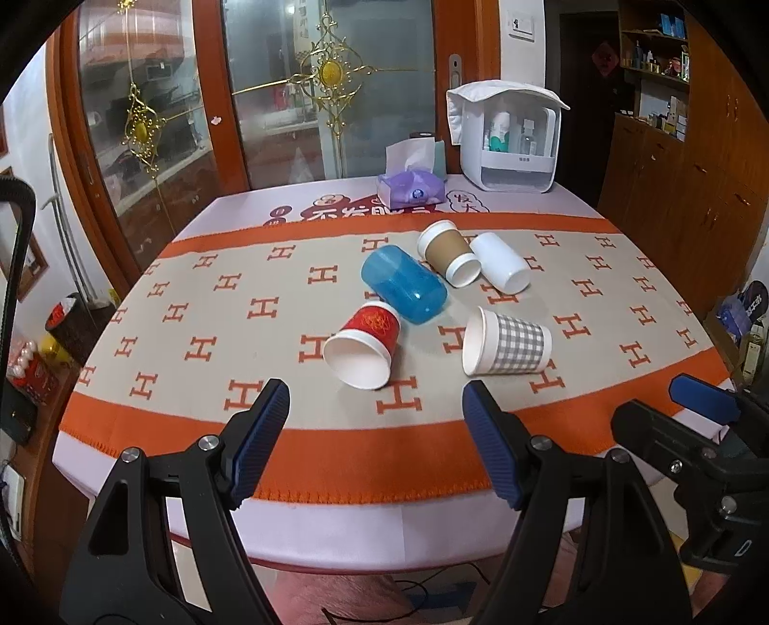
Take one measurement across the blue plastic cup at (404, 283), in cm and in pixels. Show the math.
Physical size ≈ 12.3 cm
Endpoints: (369, 254), (439, 313)
Size in pixels = √((439 − 369)² + (313 − 254)²) = 92 px
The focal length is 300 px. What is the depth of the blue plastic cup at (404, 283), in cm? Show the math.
Distance from the camera = focal length × physical size / size in pixels = 300 × 12.3 / 92 = 40.1 cm
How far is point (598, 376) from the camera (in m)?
0.291
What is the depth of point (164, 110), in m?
0.654
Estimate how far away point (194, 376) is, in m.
0.330
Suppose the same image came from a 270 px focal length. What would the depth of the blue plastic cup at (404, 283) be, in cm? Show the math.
Distance from the camera = focal length × physical size / size in pixels = 270 × 12.3 / 92 = 36.1 cm
